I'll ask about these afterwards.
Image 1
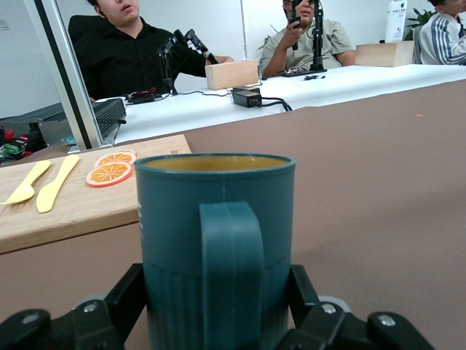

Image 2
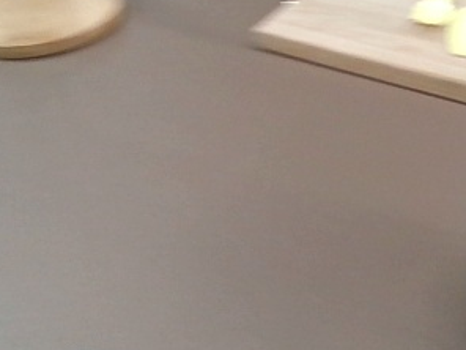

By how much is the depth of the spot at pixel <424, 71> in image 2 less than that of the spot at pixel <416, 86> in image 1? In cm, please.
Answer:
33.6 cm
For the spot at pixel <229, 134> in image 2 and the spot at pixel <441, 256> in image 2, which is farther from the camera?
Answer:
the spot at pixel <229, 134> in image 2
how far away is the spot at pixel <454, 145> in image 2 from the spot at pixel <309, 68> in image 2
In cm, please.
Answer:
~13.7 cm
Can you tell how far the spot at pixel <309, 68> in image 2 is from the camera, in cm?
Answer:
~46.8 cm
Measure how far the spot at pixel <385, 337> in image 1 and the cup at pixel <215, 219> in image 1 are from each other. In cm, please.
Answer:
~6.8 cm
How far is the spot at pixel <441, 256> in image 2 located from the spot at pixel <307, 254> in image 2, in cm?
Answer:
~7.1 cm
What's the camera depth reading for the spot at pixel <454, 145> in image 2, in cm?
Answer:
~38.0 cm
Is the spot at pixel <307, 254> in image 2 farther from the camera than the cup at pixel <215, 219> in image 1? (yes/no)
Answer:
yes
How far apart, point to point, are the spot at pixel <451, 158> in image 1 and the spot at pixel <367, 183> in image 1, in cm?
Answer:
~12.6 cm
